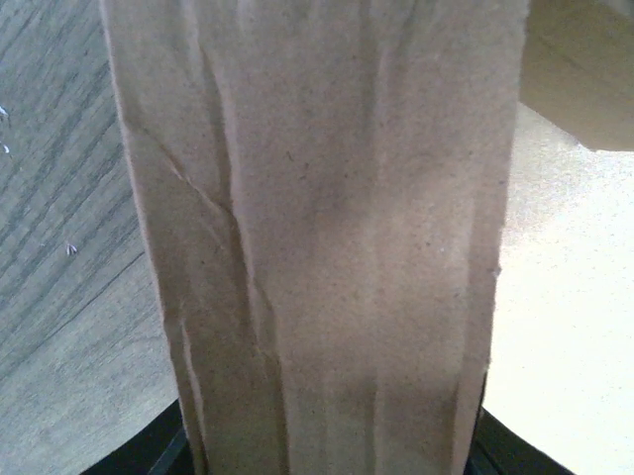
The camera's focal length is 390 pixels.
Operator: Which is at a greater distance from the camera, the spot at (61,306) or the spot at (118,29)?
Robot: spot at (61,306)
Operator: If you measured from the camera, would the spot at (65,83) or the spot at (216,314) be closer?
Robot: spot at (216,314)
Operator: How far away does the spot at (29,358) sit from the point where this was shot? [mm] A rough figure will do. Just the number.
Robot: 185
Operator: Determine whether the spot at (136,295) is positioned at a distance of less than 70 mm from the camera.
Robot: no
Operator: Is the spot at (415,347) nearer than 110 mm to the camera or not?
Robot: yes
